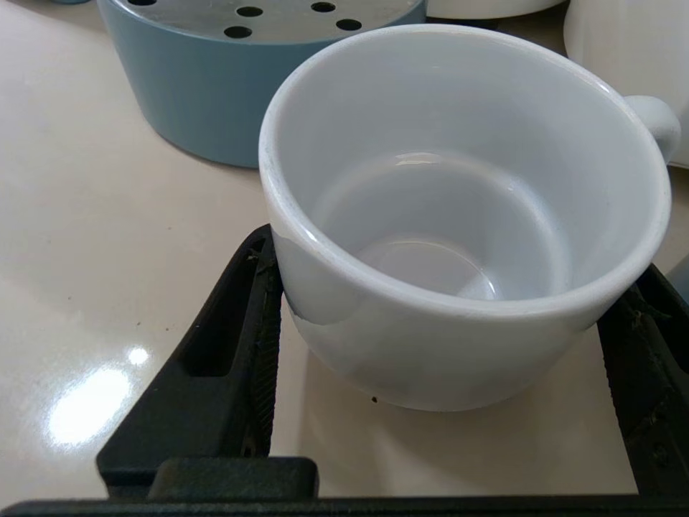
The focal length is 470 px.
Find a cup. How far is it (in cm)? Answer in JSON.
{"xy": [463, 216], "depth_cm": 13.5}
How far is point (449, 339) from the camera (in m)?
0.071
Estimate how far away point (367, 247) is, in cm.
13.7
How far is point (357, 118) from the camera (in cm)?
11.2
